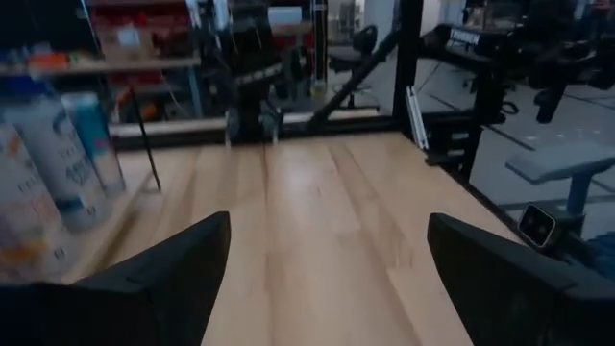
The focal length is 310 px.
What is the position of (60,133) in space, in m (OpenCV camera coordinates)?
(-0.265, -0.046, 0.327)

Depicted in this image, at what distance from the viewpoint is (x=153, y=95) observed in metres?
3.097

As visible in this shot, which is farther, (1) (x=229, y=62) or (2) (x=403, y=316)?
(1) (x=229, y=62)

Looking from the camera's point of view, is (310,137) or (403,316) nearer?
(403,316)

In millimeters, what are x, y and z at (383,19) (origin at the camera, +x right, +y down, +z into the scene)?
(999, -2102, 4161)

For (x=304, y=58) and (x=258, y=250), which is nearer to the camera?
(x=258, y=250)

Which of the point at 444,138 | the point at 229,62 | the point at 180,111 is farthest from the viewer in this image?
the point at 180,111

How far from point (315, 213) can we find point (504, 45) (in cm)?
61.6

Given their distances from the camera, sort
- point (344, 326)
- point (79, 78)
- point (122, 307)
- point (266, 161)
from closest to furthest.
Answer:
1. point (122, 307)
2. point (344, 326)
3. point (266, 161)
4. point (79, 78)

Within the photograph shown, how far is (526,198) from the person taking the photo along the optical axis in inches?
78.43

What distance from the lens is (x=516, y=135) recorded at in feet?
9.640

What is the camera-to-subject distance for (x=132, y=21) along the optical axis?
3.493 metres

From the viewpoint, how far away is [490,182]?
2183 mm

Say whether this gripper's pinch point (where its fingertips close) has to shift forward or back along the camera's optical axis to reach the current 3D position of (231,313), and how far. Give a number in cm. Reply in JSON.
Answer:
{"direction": "forward", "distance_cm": 21.2}

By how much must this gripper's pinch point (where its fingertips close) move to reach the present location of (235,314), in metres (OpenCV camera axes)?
(-0.086, 0.124, 0.211)

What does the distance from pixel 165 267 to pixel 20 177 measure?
0.303 meters

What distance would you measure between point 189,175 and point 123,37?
106.71 inches

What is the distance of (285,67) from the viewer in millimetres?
512

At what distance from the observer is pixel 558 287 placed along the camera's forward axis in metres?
0.063

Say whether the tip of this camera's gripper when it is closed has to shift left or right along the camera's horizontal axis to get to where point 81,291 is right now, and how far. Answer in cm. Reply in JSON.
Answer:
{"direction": "left", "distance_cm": 3.9}

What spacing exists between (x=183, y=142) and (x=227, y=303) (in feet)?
1.608

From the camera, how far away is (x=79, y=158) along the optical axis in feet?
1.153

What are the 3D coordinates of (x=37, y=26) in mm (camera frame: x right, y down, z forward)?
(-3048, -1679, 3463)

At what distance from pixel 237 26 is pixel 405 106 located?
0.428 meters

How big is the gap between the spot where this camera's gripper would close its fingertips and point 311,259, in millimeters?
293

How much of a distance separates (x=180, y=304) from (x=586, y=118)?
4406mm

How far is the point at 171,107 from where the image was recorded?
3194 millimetres
